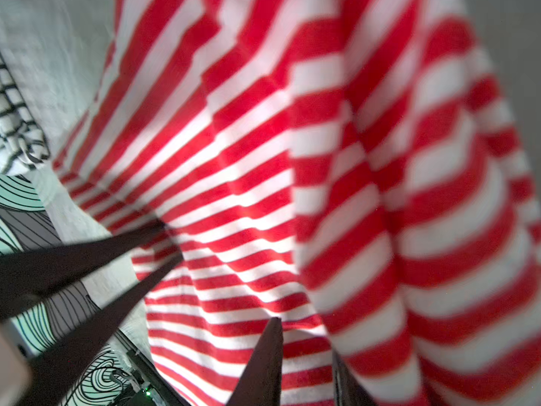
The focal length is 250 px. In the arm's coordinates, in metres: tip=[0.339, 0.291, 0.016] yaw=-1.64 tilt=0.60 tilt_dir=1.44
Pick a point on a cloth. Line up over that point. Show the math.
Cloth: at (7, 132)
Spot straight below the gripper: (313, 314)
Offset right in the picture ≈ -0.367 m
Offset up in the picture ≈ 0.024 m
Picture right, in the arm's axes = (cos(yaw), sin(yaw)) = (cos(-1.64), sin(-1.64)) = (-0.069, -0.998)
Picture up, in the arm's axes = (-sin(yaw), cos(yaw)) = (0.998, -0.069)
Move = offset right * picture right + offset up * picture up = -0.367 * (-0.069, -0.998) + 0.024 * (0.998, -0.069) = (0.049, 0.365) m
New position = tip + move = (0.339, 0.291) + (0.049, 0.365) = (0.388, 0.656) m
Distance to move = sqrt(0.049^2 + 0.365^2) = 0.368 m
Lined up before the move (within 0.02 m)? 0.368 >= 0.02, so no
